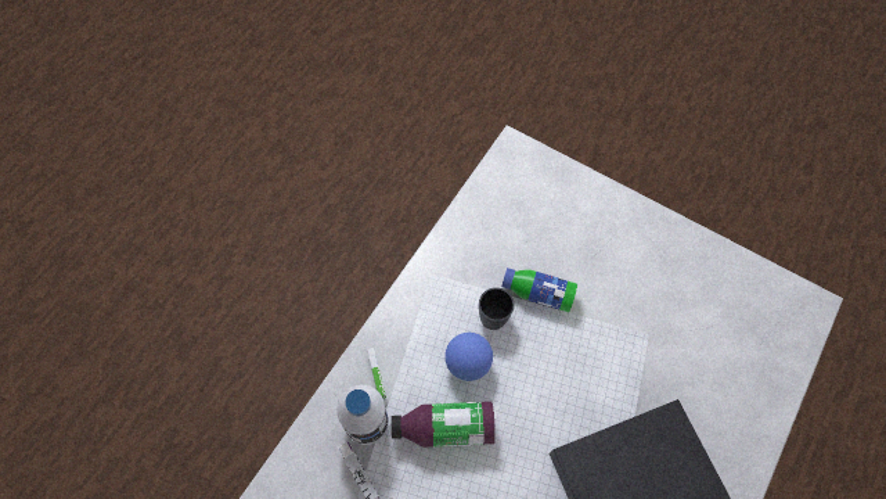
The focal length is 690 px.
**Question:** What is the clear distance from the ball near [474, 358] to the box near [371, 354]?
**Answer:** 9 centimeters

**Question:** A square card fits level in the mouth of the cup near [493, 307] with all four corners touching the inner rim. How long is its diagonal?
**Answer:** 5 centimeters

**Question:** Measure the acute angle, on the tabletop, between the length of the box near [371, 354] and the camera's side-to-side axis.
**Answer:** 74°

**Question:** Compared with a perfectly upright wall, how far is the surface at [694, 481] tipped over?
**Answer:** 90°

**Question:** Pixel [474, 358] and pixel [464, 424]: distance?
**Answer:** 9 centimeters

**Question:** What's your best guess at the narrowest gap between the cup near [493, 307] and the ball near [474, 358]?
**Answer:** 2 centimeters

